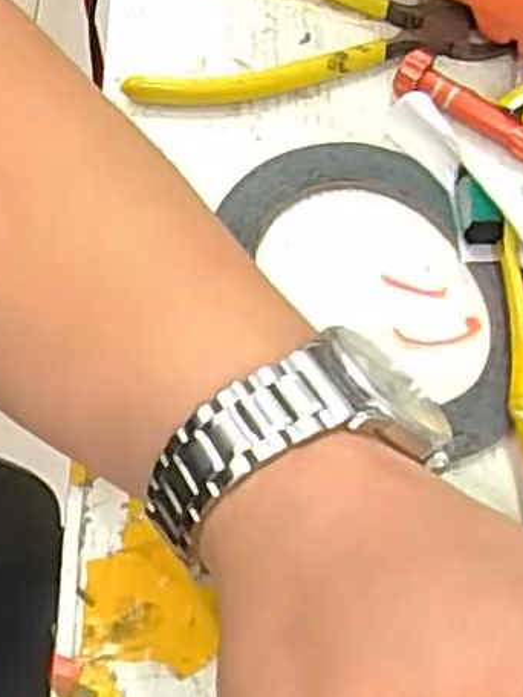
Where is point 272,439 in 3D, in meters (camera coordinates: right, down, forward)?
(0.002, 0.019, 0.202)

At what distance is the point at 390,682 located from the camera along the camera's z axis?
0.15m

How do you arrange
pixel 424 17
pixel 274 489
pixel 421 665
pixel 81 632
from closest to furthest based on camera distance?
pixel 421 665 → pixel 274 489 → pixel 81 632 → pixel 424 17

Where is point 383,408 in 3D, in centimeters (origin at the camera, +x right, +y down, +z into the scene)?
(2.6, 1.3, 21.0)

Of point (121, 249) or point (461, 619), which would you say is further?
point (121, 249)

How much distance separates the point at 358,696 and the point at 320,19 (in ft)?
0.95

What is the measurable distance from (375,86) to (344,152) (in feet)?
0.12

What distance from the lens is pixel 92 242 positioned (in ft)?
0.78

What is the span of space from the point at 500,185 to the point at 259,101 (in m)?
0.10

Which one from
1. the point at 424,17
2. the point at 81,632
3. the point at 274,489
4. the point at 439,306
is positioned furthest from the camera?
the point at 424,17

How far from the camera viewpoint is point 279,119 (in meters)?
0.35

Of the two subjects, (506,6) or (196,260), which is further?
(506,6)

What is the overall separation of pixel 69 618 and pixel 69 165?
0.12m

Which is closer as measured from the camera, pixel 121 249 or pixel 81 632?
pixel 121 249

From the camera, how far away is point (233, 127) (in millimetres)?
345

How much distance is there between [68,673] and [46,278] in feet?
0.35

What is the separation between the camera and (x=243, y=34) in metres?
0.37

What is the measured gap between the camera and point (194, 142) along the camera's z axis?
0.34 m

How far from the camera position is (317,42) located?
371 mm

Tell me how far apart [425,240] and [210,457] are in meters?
0.16

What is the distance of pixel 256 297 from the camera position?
0.773 feet

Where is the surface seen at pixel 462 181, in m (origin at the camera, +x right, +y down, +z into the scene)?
(0.069, -0.059, 0.329)

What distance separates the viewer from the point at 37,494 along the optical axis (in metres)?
0.42
